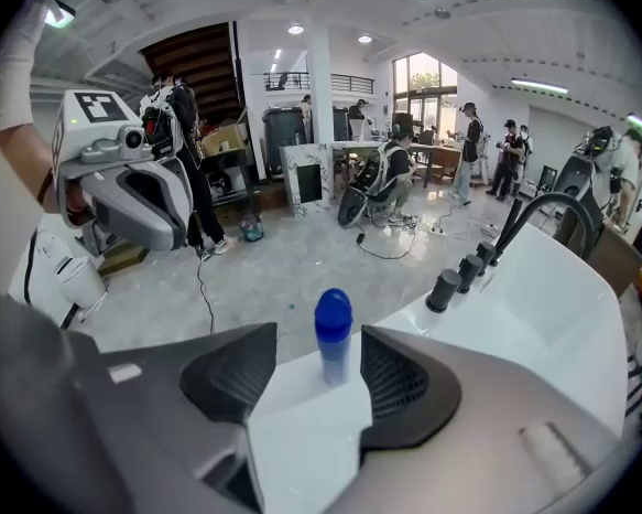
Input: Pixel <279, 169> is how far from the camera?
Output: About 221.2 cm from the camera.
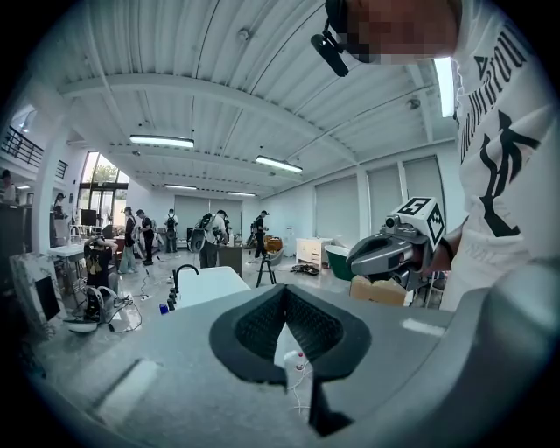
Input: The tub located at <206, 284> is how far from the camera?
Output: About 128.0 cm from the camera.
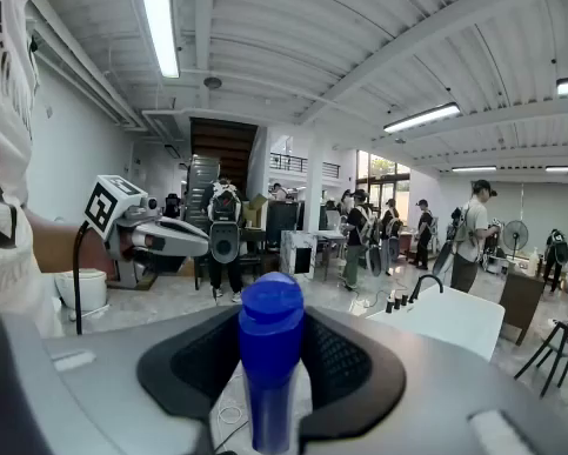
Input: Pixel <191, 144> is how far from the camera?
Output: About 311.6 cm from the camera.
